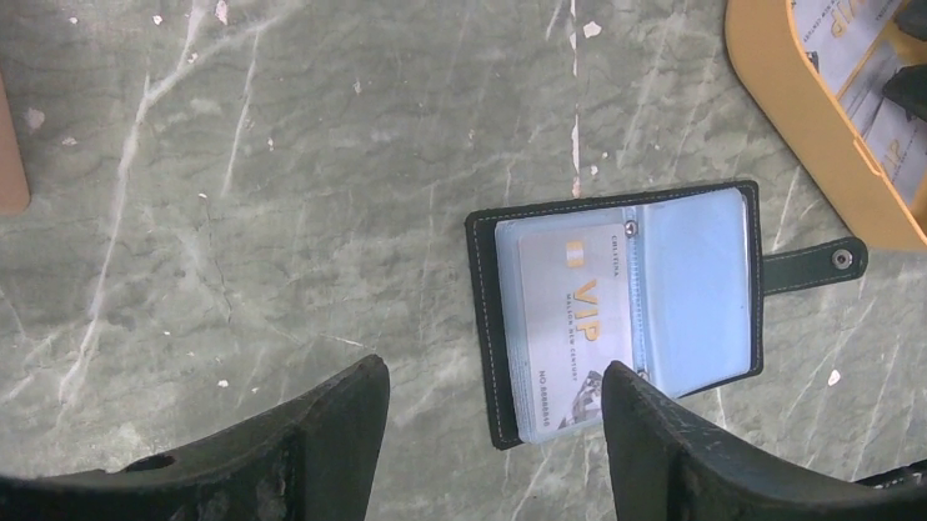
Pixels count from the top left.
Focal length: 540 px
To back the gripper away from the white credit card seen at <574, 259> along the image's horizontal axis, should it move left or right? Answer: Left.
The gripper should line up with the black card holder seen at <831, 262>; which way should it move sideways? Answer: Right.
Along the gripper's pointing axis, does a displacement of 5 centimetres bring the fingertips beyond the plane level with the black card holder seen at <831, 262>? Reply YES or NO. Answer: NO.
